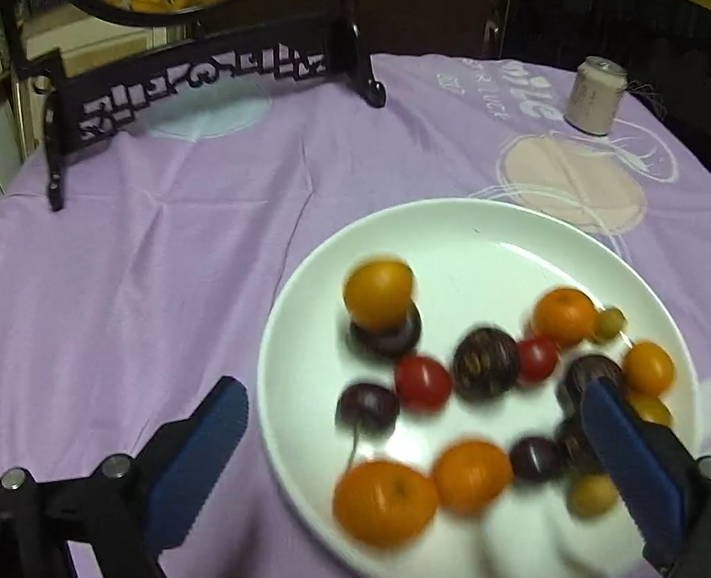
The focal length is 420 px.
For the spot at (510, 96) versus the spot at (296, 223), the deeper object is the spot at (510, 96).
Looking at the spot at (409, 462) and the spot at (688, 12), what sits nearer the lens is the spot at (409, 462).
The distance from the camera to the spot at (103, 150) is 16 inches.
